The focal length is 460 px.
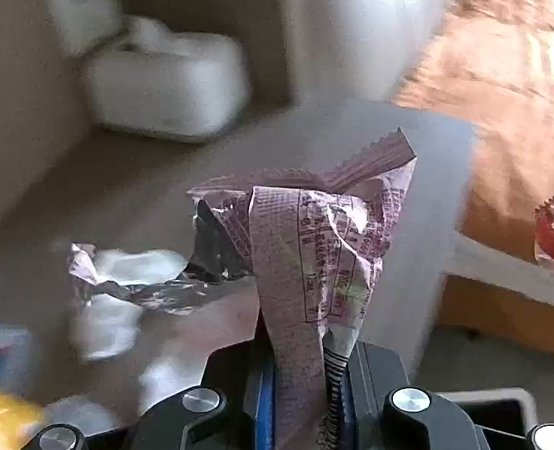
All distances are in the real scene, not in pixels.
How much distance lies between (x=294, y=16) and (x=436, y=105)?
1.871ft

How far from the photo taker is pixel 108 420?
27.0 centimetres

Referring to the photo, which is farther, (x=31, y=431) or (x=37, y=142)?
(x=37, y=142)

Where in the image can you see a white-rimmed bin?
[505,402]

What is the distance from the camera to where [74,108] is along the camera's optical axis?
0.505 m

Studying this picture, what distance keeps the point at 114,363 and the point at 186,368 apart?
71 millimetres

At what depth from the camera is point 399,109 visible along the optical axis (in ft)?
1.630

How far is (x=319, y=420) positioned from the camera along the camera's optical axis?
0.092 meters

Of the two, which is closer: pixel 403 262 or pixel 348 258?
pixel 348 258

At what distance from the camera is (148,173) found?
0.469 meters

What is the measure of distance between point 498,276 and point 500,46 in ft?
2.324

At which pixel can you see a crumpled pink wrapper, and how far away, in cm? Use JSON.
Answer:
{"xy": [319, 256], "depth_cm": 9.6}

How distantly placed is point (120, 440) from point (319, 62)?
715mm

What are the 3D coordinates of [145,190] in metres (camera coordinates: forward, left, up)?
(0.451, 0.131, 0.034)

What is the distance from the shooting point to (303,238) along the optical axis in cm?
9.7

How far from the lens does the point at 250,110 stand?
0.525 metres

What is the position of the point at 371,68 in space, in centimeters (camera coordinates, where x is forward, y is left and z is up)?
(77.7, -16.6, 27.6)

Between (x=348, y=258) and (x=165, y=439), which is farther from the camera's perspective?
(x=348, y=258)

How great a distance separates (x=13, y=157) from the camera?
44.6cm
